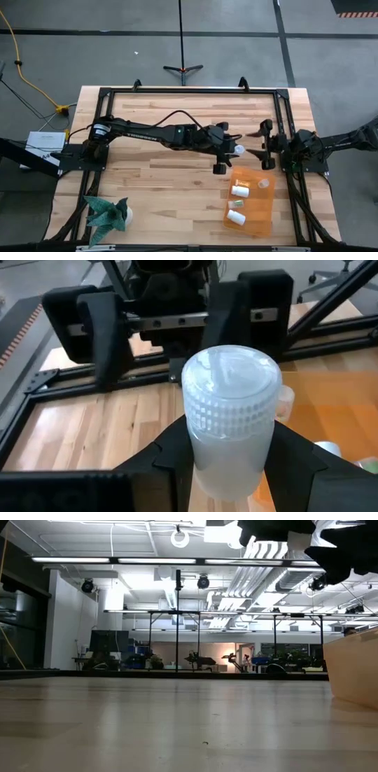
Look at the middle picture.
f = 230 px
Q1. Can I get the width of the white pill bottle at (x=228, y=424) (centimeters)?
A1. 3.0

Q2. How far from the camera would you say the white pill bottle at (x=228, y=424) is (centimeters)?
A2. 7.1

